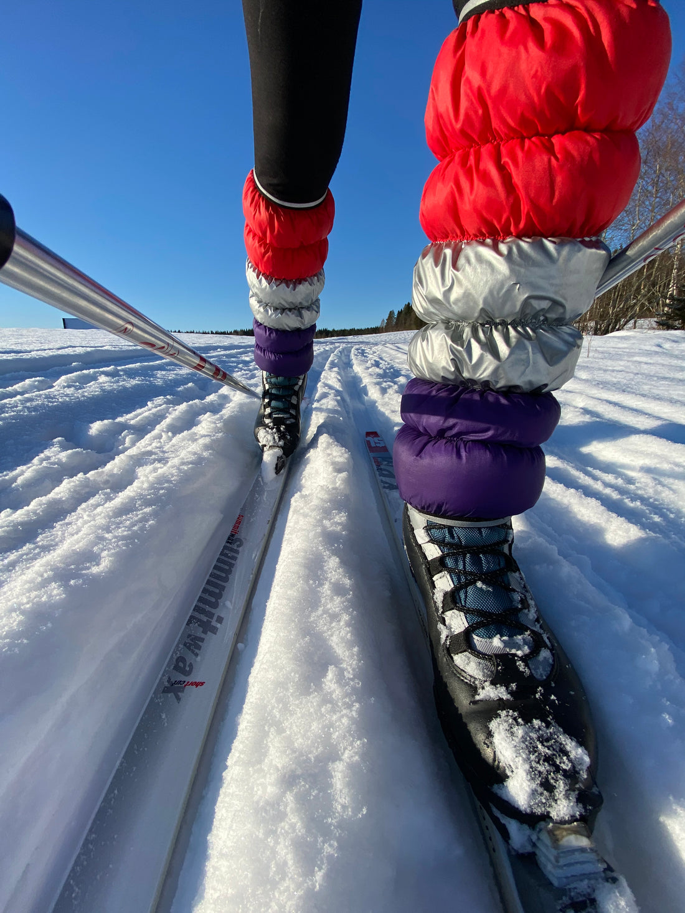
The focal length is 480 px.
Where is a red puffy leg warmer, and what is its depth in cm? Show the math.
Pixel: (286, 234)
Edges: (243, 206), (325, 260)
Size in the image = sqrt((325 - 243)^2 + (260 - 206)^2) = 98 px
Actual size ≈ 14.4 cm
Depth = focal length * actual size / size in the image = 480 * 14.4 / 98 = 70.5 cm
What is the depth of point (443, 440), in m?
0.42
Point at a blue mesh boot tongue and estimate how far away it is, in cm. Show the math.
Pixel: (476, 569)
Edges: (460, 527), (507, 651)
Size in the image = sqrt((507 - 460)^2 + (651 - 527)^2) = 133 px
Actual size ≈ 11.3 cm
Depth = focal length * actual size / size in the image = 480 * 11.3 / 133 = 40.8 cm
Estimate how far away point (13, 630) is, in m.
0.37
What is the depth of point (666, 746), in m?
0.32
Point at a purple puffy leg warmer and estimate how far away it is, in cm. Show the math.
Pixel: (471, 449)
Edges: (395, 451), (550, 435)
Size in the image = sqrt((550 - 395)^2 + (451 - 435)^2) = 156 px
Actual size ≈ 13.2 cm
Depth = focal length * actual size / size in the image = 480 * 13.2 / 156 = 40.6 cm
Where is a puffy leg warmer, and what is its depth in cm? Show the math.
Pixel: (285, 277)
Edges: (250, 172), (287, 374)
Size in the image = sqrt((287 - 250)^2 + (374 - 172)^2) = 205 px
Actual size ≈ 32.5 cm
Depth = focal length * actual size / size in the image = 480 * 32.5 / 205 = 76.1 cm
